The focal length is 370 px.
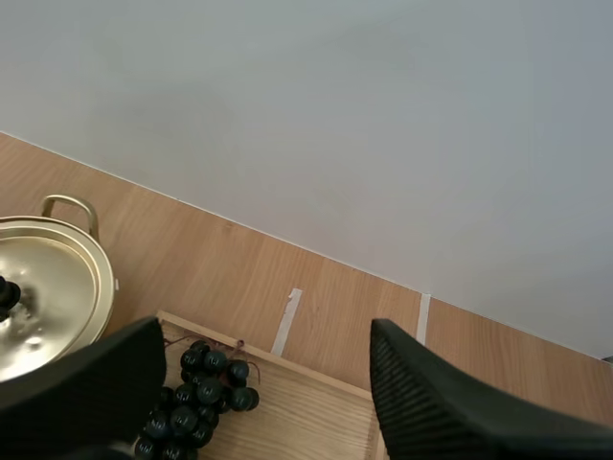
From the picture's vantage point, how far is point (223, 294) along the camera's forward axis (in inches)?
17.04

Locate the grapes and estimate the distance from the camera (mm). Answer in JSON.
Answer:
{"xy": [195, 408], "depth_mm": 312}

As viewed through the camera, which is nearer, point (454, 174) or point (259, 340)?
point (454, 174)

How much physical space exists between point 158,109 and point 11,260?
19.3cm

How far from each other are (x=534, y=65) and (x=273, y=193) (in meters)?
0.267

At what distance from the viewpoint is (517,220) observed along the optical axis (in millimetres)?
349

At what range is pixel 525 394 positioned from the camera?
1.459ft

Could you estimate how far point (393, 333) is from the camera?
102mm

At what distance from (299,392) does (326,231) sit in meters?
0.182

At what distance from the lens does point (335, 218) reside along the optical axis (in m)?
0.422

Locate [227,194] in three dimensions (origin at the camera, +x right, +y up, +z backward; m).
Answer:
(-0.098, 0.048, -0.446)

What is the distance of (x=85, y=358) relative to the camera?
0.082 metres

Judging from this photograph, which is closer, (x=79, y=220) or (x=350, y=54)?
(x=350, y=54)

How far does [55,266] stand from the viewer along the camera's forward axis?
1.113ft

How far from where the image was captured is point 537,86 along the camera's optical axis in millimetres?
251

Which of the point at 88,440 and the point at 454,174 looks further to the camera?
the point at 454,174

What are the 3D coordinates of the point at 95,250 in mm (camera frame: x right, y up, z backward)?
(-203, -16, -351)

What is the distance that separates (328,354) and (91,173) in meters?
0.377
